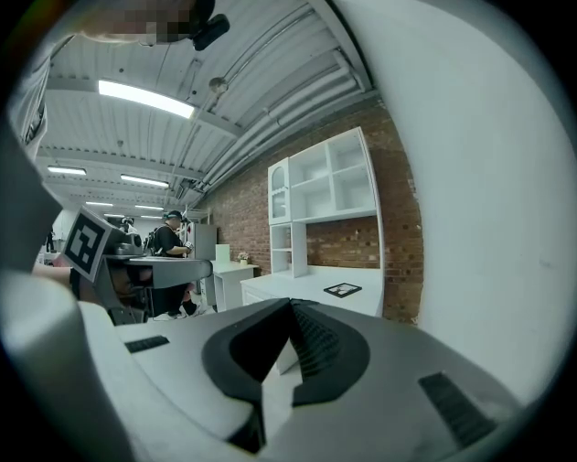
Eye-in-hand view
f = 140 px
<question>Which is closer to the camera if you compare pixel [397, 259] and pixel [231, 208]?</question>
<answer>pixel [397, 259]</answer>
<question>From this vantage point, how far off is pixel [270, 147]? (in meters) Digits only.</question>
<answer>1.96</answer>
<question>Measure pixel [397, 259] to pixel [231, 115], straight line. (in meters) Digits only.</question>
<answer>2.67</answer>
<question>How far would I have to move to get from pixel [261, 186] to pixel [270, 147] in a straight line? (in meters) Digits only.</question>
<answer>0.64</answer>
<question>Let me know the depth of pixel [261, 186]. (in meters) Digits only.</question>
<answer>2.04</answer>
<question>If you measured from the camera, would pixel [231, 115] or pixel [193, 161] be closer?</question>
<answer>pixel [231, 115]</answer>
